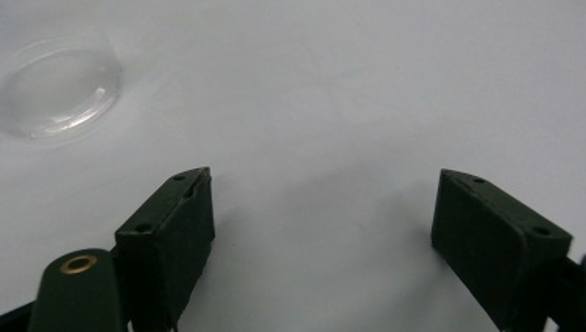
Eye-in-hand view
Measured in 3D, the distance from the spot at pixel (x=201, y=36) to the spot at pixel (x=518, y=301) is 15 cm.
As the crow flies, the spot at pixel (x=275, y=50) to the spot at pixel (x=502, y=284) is 12 cm.
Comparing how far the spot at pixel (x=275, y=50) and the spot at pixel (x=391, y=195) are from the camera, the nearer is the spot at pixel (x=391, y=195).
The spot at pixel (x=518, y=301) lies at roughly 6 cm from the camera.
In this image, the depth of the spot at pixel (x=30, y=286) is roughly 10 cm.
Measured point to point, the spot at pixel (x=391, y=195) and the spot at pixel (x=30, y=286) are 12 cm apart.
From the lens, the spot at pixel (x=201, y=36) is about 15 cm away.
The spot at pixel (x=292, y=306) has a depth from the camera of 10 cm.
